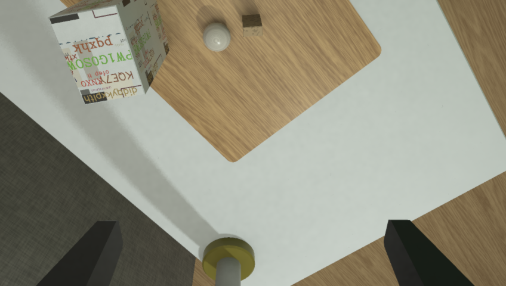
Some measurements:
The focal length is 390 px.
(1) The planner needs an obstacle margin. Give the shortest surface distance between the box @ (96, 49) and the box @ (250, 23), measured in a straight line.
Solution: 9.6 cm.
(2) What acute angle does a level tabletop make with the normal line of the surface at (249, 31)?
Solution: 90 deg.
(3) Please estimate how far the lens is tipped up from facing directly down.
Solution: 30 deg.
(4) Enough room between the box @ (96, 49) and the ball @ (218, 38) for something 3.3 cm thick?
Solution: Yes.
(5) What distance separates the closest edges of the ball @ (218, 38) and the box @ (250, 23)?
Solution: 1.7 cm.
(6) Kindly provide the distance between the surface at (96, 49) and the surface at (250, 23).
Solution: 17.2 cm.
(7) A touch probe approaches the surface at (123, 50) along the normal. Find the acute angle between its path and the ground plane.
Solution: 90 deg.
